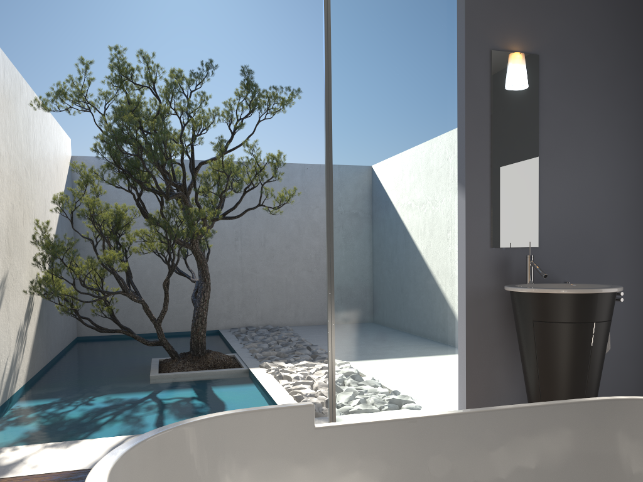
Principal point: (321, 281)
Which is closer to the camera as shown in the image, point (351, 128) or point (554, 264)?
point (351, 128)

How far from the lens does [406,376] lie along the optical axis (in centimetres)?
363

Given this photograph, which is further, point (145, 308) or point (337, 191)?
point (145, 308)

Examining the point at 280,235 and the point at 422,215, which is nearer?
the point at 422,215

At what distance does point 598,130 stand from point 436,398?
2157mm

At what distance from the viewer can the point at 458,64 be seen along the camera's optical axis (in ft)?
11.9

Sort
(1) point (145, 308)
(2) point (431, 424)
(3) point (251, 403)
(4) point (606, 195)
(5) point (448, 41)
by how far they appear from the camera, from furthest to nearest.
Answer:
(1) point (145, 308)
(3) point (251, 403)
(4) point (606, 195)
(5) point (448, 41)
(2) point (431, 424)

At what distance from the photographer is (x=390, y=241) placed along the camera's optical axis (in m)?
3.56

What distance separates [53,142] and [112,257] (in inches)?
105

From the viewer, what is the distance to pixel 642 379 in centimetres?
401

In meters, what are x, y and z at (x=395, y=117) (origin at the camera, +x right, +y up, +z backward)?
(0.47, 1.05, -3.54)

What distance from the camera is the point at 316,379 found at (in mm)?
5319

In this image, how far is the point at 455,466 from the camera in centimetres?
183

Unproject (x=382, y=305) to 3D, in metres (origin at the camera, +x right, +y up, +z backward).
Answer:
(0.39, -0.16, -3.56)

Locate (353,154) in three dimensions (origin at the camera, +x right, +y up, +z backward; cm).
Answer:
(20, 80, -347)

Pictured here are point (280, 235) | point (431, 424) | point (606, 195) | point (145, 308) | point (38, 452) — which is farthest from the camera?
point (280, 235)

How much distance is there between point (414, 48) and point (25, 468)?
3.43m

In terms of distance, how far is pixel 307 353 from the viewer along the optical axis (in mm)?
6704

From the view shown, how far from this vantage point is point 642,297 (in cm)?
398

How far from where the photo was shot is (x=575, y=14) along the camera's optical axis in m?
3.74

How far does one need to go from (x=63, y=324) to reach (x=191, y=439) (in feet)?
21.7

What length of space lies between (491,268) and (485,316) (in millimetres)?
316

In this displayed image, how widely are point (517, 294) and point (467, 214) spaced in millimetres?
641
